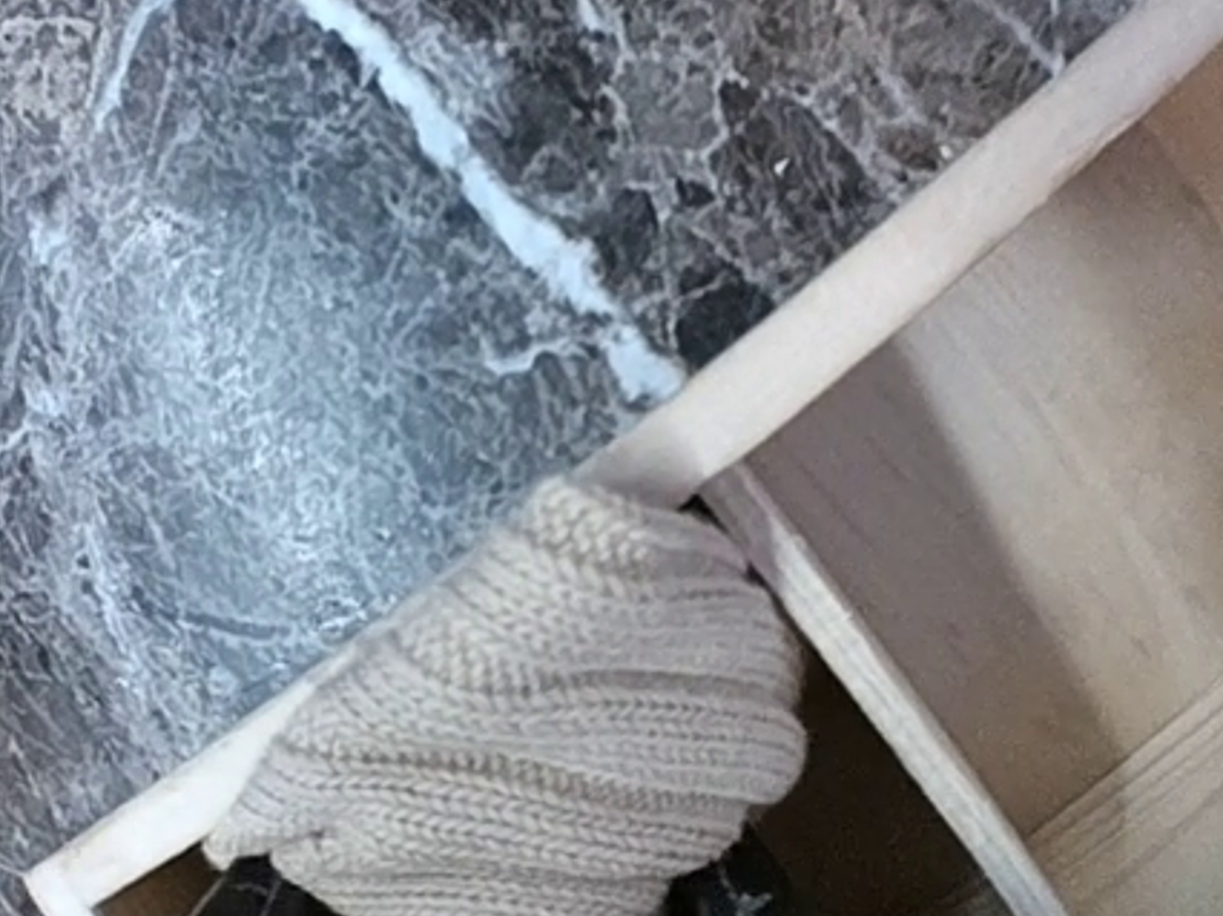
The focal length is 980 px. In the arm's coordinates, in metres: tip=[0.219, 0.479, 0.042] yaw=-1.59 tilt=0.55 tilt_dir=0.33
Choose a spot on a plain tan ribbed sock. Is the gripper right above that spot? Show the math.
Plain tan ribbed sock: at (561, 727)
Where the gripper would land: (496, 867)
Offset right in the picture ≈ 0.010 m
Offset up in the picture ≈ 0.023 m
Picture right, in the arm's axes = (cos(yaw), sin(yaw)) = (cos(-1.59), sin(-1.59)) = (-0.019, -1.000)
Picture up, in the arm's axes = (-sin(yaw), cos(yaw)) = (1.000, -0.019)
Move = offset right × picture right + offset up × picture up = 0.010 × (-0.019, -1.000) + 0.023 × (1.000, -0.019) = (0.023, -0.010) m
Goal = tip + move = (0.219, 0.479) + (0.023, -0.010) = (0.242, 0.469) m
Distance to move = √(0.023² + (-0.010)²) = 0.025 m
Lined up (within 0.02 m)? 0.025 ≥ 0.02, so no
